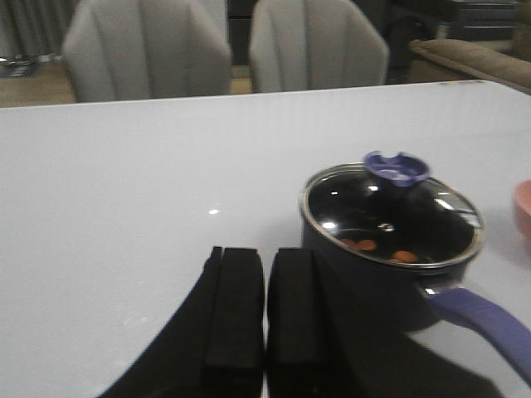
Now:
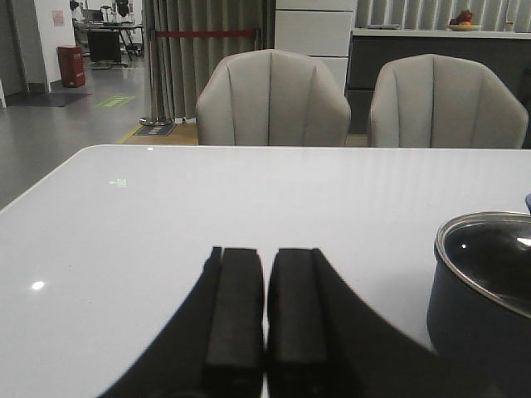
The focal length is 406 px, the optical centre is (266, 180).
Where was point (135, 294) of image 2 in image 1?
[27, 281]
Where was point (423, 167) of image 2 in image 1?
[298, 110]
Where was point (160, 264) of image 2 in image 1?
[48, 246]
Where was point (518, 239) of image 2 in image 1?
[364, 187]
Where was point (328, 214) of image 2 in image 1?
[214, 169]
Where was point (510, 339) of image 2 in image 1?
[353, 274]
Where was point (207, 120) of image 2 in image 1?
[78, 66]
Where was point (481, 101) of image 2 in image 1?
[349, 36]
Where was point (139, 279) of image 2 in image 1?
[29, 265]
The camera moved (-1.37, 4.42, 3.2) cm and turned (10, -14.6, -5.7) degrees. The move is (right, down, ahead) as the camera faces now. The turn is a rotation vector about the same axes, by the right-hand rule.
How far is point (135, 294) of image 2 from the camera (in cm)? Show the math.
Match in image 1: (27, 281)
Lens distortion: small
Corrected for the turn = (27, 281) rotated by (-10, 14.6, 5.7) degrees = (131, 326)
Disparity in y = 326 - 294 = 32 px
Pixels from centre = 326 - 180 = 146 px
Depth = (focal length × move down - pixels from centre × move ahead) / disparity = (406 × 4.42 - 146 × 3.2) / 32 = (1794.52 - 467.2) / 32 = 1327.32 / 32 = 41.5 cm
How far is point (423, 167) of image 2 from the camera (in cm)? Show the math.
Match in image 1: (298, 110)
Lens distortion: small
Corrected for the turn = (298, 110) rotated by (-10, 14.6, 5.7) degrees = (409, 189)
Disparity in y = 189 - 167 = 22 px
Pixels from centre = 189 - 180 = 9 px
Depth = (focal length × move down - pixels from centre × move ahead) / disparity = (406 × 4.42 - 9 × 3.2) / 22 = (1794.52 - 28.8) / 22 = 1765.72 / 22 = 80.3 cm
